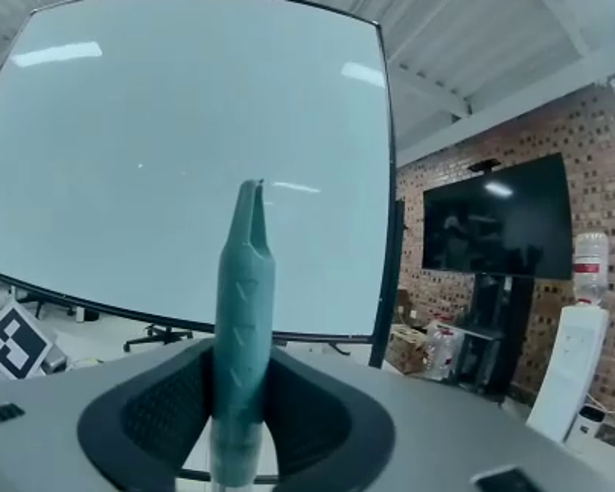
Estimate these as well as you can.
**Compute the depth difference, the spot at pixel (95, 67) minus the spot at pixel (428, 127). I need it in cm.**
-250.0cm

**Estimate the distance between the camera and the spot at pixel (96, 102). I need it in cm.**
30.8cm

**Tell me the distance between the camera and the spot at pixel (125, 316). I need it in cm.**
35.5cm

